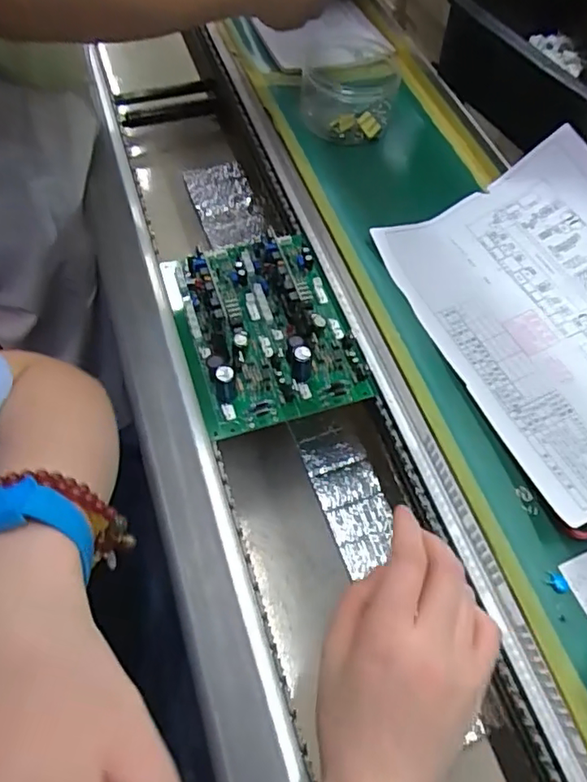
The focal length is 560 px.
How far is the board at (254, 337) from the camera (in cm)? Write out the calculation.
Opposite edges: (242, 243), (293, 419)
True size ~ 14.8 cm
Apparent size = sqrt((293 - 242)**2 + (419 - 243)**2) = 183 px
Depth = focal length * true size / apparent size = 560 * 14.8 / 183 = 45.3 cm
